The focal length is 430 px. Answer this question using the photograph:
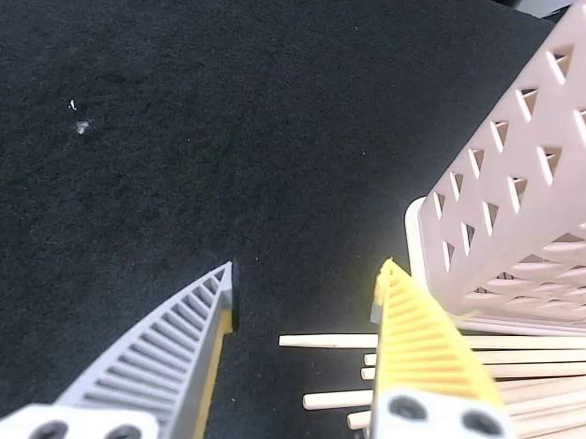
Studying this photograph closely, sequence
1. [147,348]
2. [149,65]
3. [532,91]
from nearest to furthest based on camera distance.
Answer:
[147,348] → [532,91] → [149,65]

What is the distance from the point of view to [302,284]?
20.2 cm

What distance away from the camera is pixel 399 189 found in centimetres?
24.3

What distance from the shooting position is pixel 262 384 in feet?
0.57

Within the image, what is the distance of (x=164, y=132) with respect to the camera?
0.24m

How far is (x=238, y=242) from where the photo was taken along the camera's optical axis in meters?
0.21

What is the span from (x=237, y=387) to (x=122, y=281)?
2.69 inches

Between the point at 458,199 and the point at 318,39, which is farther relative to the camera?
the point at 318,39

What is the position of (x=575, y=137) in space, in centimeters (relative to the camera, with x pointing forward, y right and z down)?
(12.0, 7.8, -2.3)

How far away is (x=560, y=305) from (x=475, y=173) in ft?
0.23

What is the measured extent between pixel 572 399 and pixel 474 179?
11.2 cm

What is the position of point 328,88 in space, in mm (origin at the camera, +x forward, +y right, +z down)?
(278, 23, -86)

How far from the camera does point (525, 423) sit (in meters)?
0.18

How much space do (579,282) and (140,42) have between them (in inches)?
10.57

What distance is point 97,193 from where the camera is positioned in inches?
8.22

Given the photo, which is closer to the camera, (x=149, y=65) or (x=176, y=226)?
(x=176, y=226)

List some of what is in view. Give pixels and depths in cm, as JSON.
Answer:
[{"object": "basket", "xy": [518, 182], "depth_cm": 14.4}]

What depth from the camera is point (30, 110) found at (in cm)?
22.8
